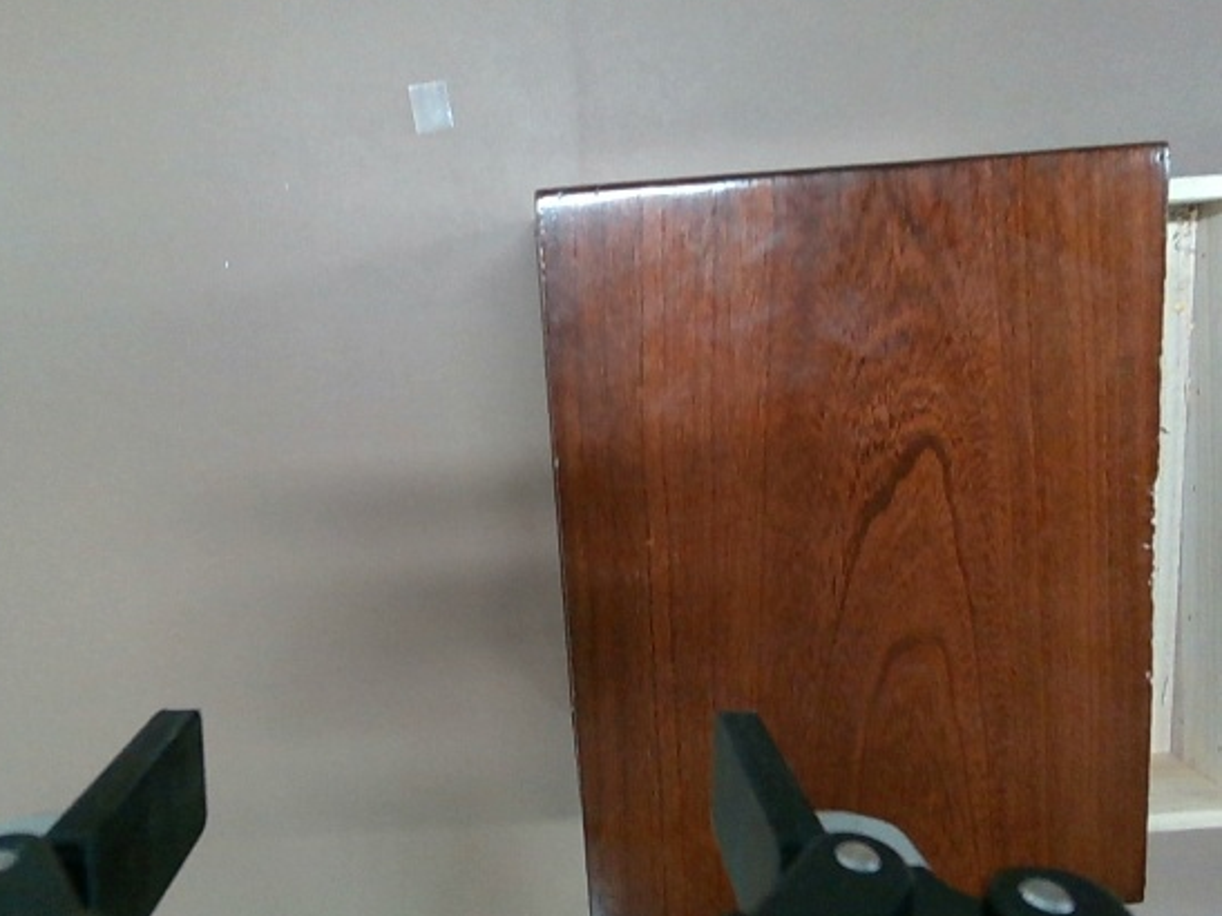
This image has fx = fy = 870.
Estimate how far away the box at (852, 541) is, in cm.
37.3
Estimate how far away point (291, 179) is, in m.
0.550
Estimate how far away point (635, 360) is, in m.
0.358
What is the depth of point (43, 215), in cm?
55.5
